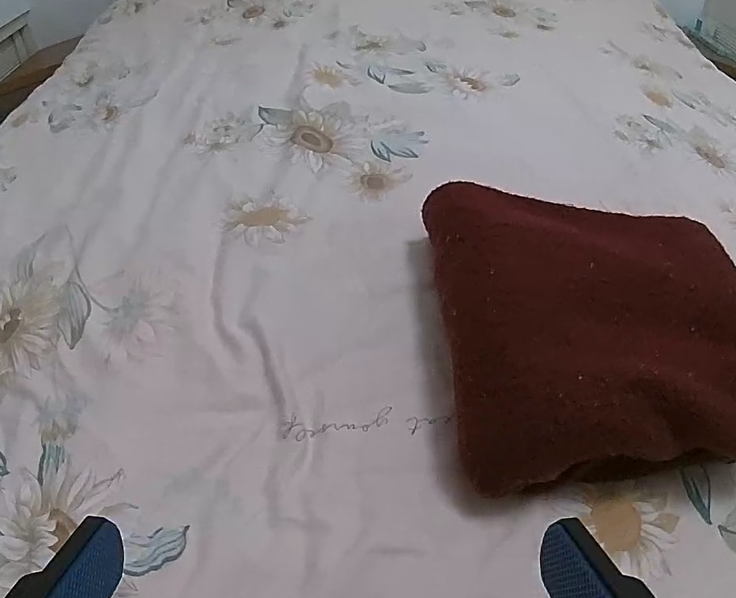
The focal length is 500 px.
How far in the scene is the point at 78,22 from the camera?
152.9cm

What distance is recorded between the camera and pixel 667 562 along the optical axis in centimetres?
24.3

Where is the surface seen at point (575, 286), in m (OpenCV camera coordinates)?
(0.134, -0.011, 0.301)

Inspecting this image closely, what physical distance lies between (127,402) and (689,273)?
423 mm

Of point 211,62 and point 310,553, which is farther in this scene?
point 211,62

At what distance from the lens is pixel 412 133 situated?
55.9 centimetres

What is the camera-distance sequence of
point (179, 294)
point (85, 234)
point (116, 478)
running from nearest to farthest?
1. point (116, 478)
2. point (179, 294)
3. point (85, 234)

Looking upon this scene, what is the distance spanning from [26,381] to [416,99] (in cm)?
56.4

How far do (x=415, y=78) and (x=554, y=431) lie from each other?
596 mm

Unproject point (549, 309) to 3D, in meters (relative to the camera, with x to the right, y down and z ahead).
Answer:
(0.110, 0.004, 0.287)

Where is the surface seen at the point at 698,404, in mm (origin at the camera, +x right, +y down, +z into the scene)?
(196, 53, 240)

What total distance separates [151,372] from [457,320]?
22.0 cm

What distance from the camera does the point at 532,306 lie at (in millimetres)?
289

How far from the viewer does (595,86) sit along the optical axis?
0.71 m

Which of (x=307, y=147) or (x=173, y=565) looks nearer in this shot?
(x=173, y=565)

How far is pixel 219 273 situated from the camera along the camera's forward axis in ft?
1.32

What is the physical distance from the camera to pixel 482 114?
0.60m

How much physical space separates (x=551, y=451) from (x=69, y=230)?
1.607 feet

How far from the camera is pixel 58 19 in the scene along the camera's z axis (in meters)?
1.50

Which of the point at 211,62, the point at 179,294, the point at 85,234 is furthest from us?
the point at 211,62

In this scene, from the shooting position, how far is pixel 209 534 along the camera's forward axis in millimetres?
259

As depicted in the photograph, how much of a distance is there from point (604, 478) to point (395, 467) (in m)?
0.14

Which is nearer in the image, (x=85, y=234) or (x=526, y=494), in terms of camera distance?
(x=526, y=494)
